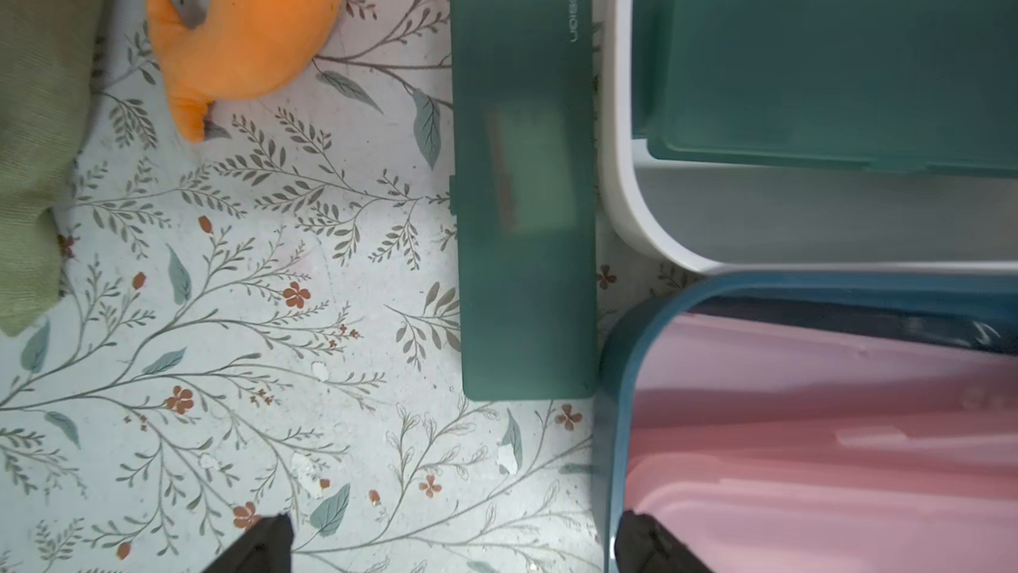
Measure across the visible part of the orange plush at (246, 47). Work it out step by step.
Real size: about 8.6 cm
Edge pixels: (153, 47), (320, 47)
Size in pixels = 320 - 153 = 167 px
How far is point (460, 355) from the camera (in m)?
0.23
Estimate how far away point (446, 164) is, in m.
0.22
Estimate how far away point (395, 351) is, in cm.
22.6
